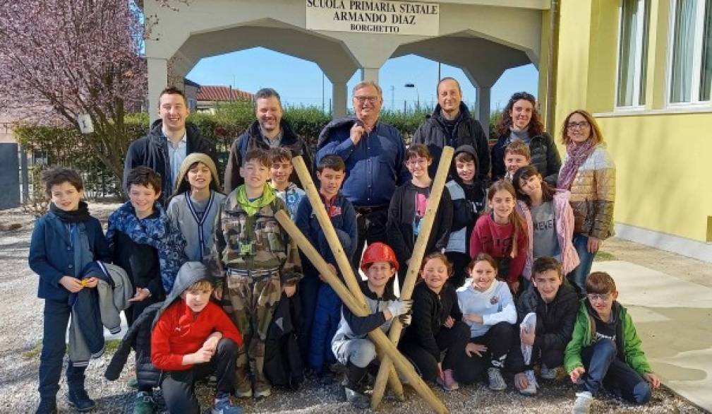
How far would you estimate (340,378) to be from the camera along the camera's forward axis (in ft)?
12.5

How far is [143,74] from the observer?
11.0m

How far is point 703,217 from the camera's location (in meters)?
7.09

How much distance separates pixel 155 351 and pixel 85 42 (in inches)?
331

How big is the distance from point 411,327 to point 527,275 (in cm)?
94

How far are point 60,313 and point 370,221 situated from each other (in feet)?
6.79

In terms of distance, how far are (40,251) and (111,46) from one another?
26.0 ft

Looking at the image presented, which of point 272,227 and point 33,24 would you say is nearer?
point 272,227

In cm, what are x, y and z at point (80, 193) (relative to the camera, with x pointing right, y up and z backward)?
(-162, 8, -334)

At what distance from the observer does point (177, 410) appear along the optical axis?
10.2 feet

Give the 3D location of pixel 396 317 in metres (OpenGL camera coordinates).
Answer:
(0.24, -0.65, -3.35)

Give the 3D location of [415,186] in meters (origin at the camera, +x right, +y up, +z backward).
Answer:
(0.41, 0.14, -3.88)

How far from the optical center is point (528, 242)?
12.7ft

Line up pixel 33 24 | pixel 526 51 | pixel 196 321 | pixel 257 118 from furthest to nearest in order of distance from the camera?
pixel 526 51 > pixel 33 24 > pixel 257 118 > pixel 196 321

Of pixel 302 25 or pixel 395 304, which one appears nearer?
pixel 395 304

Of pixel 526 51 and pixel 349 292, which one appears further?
pixel 526 51

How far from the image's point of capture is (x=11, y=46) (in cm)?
972

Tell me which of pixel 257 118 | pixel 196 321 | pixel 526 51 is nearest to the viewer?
pixel 196 321

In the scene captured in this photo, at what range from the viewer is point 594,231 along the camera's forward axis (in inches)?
161

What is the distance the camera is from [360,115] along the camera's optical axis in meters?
4.13

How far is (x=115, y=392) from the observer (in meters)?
3.59

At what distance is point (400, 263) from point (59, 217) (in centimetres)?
216

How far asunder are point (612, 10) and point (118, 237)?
8620 millimetres
